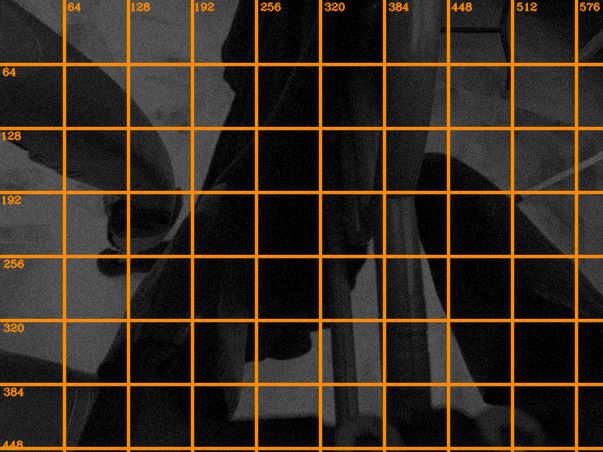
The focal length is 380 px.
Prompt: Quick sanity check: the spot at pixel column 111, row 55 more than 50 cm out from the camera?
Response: Yes.

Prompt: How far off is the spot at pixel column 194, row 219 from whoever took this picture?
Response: About 7.1 cm.

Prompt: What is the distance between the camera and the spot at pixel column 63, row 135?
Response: About 28.5 cm.

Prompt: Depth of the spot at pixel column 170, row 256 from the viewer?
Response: About 6.4 cm.

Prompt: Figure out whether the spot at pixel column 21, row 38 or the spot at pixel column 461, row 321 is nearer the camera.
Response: The spot at pixel column 461, row 321.

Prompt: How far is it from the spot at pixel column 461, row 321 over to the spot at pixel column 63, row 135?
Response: About 30.8 cm.

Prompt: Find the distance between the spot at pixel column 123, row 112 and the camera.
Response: About 31.8 cm.

